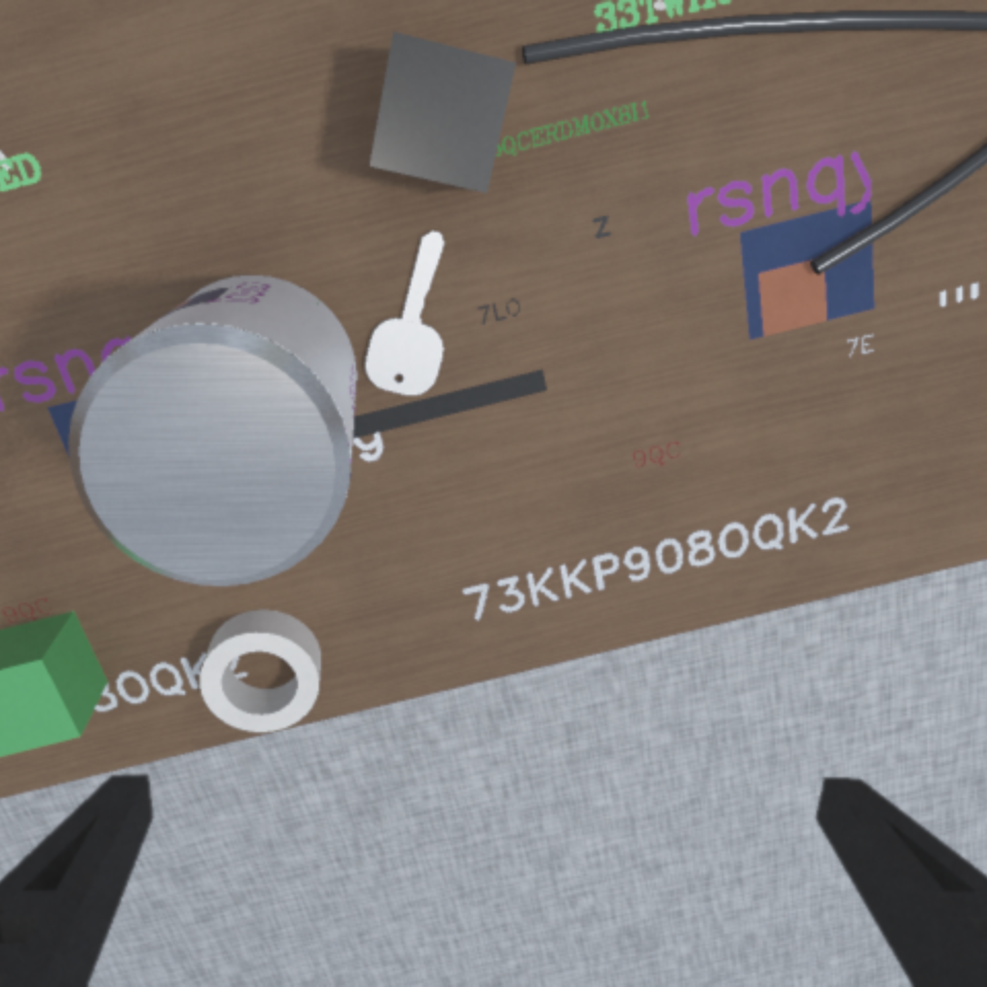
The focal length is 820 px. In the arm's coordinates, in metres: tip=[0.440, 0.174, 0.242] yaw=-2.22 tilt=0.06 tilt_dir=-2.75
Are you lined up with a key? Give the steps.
Key: at (408, 334)
Spot straight below the gripper: (409, 378)
Gap right in the picture ≈ 0.000 m
Gap up in the picture ≈ 0.017 m
Picture right, in the arm's axes = (cos(yaw), sin(yaw)) = (cos(-2.22), sin(-2.22)) = (-0.605, -0.797)
Picture up, in the arm's axes = (-sin(yaw), cos(yaw)) = (0.797, -0.605)
Move = gap right × picture right + gap up × picture up = 0.000 × (-0.605, -0.797) + 0.017 × (0.797, -0.605) = (0.014, -0.010) m
Target = tip + move = (0.440, 0.174) + (0.014, -0.010) = (0.454, 0.164) m
Length of the move = √(0.014² + (-0.010)²) = 0.017 m
Lined up (within 0.02 m)? 0.017 < 0.02, so yes
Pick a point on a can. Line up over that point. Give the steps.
Can: at (221, 434)
Spot straight below the gripper: (409, 378)
Gap right in the picture ≈ -0.053 m
Gap up in the picture ≈ 0.011 m, after correcting for the viewing angle (in raw pixels, the point is below the landing spot)
Picture right, in the arm's axes = (cos(yaw), sin(yaw)) = (cos(-2.22), sin(-2.22)) = (-0.605, -0.797)
Picture up, in the arm's axes = (-sin(yaw), cos(yaw)) = (0.797, -0.605)
Move = gap right × picture right + gap up × picture up = -0.053 × (-0.605, -0.797) + 0.011 × (0.797, -0.605) = (0.041, 0.036) m
Target = tip + move = (0.440, 0.174) + (0.041, 0.036) = (0.481, 0.210) m
Length of the move = √(0.041² + 0.036²) = 0.055 m
Lined up before the move (within 0.02 m)? 0.055 ≥ 0.02, so no
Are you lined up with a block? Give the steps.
Block: at (441, 112)
Spot straight below the gripper: (409, 378)
Gap right in the picture ≈ 0.008 m
Gap up in the picture ≈ 0.092 m
Picture right, in the arm's axes = (cos(yaw), sin(yaw)) = (cos(-2.22), sin(-2.22)) = (-0.605, -0.797)
Picture up, in the arm's axes = (-sin(yaw), cos(yaw)) = (0.797, -0.605)
Move = gap right × picture right + gap up × picture up = 0.008 × (-0.605, -0.797) + 0.092 × (0.797, -0.605) = (0.068, -0.062) m
Target = tip + move = (0.440, 0.174) + (0.068, -0.062) = (0.508, 0.112) m
Length of the move = √(0.068² + (-0.062)²) = 0.092 m
Lined up (within 0.02 m)? 0.092 ≥ 0.02, so no
